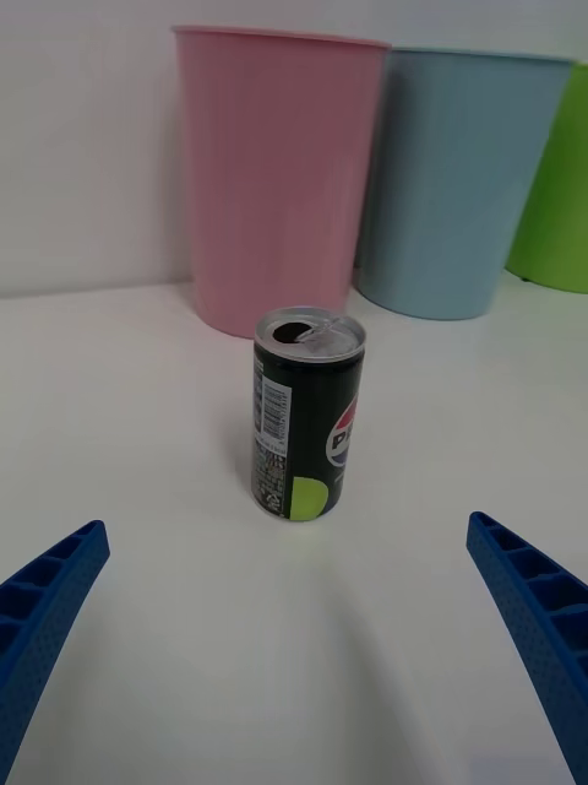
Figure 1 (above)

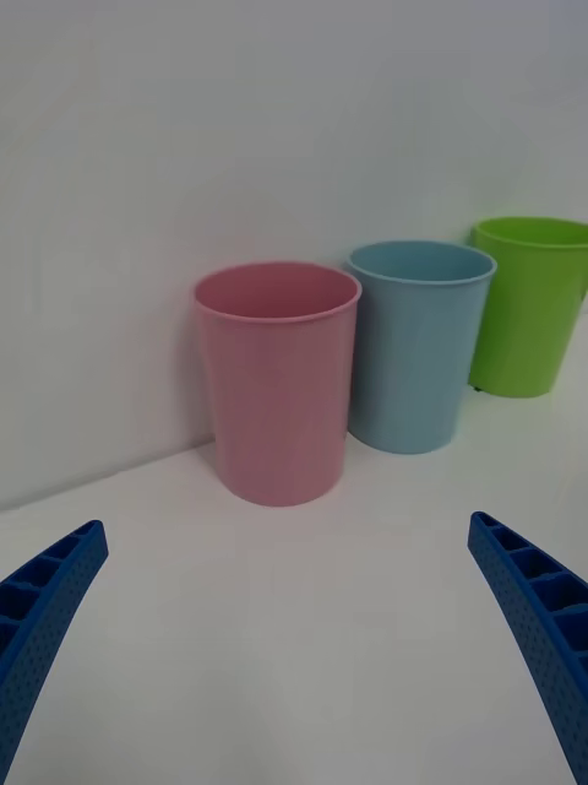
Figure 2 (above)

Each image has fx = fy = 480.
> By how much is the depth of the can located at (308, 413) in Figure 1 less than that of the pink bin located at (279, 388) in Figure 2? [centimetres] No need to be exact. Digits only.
23
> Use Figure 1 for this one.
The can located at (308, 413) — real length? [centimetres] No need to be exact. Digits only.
11
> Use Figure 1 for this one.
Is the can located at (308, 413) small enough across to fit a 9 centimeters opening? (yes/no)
Yes
